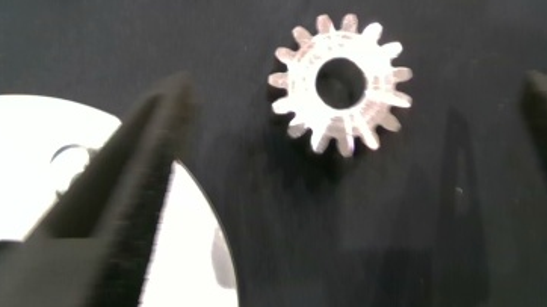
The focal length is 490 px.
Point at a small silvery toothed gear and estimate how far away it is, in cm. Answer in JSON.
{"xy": [325, 115], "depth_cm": 15.1}
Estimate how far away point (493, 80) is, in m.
0.170
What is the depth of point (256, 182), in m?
0.160
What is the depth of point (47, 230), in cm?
7.9
